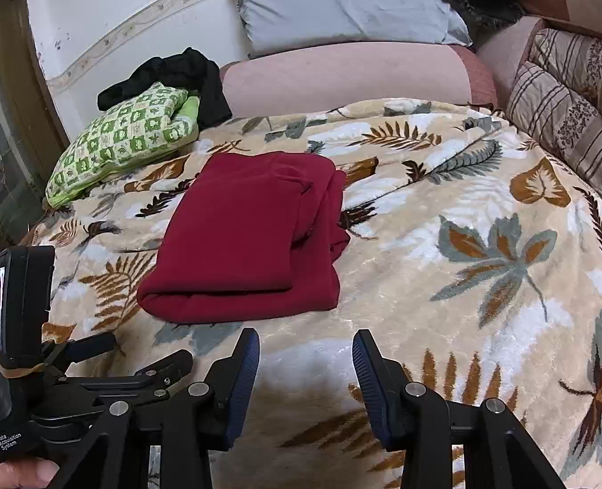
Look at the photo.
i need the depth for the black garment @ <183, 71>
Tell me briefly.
It's about 608 mm away.

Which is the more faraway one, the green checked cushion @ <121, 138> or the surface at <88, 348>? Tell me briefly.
The green checked cushion @ <121, 138>.

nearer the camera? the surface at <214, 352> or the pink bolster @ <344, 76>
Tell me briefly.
The surface at <214, 352> is the nearer one.

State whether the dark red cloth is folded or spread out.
The dark red cloth is folded.

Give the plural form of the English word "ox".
The plural of "ox" is "oxen".

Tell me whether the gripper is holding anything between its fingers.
No, there is nothing between the gripper's fingers.

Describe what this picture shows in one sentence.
A black two-fingered gripper is held over a bed or couch with a leaf-patterned cover, on which a dark red cloth lies with cushions and a black garment behind it.

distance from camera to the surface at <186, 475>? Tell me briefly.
41 mm from the camera.

